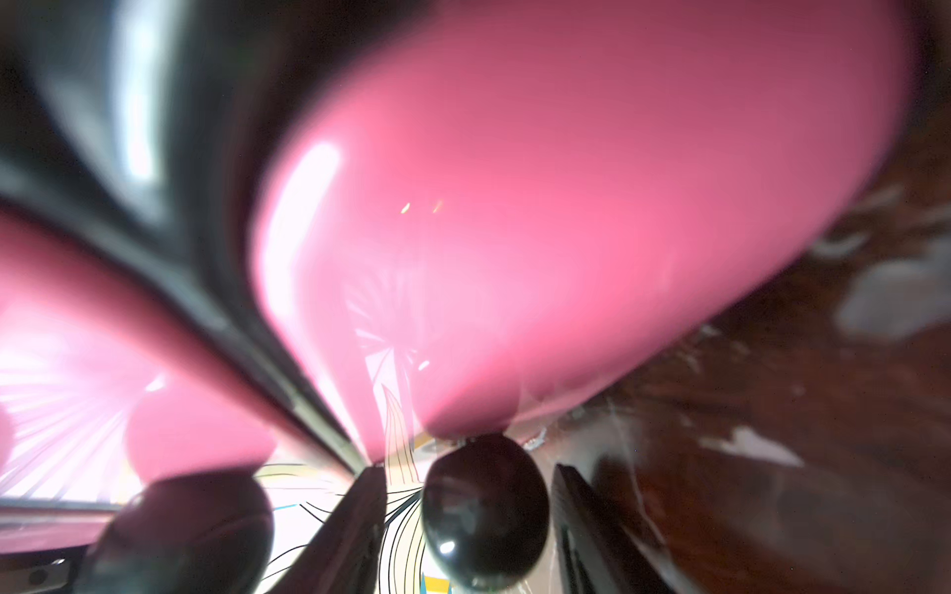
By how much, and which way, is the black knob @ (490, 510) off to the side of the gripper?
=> right by 0.5 cm
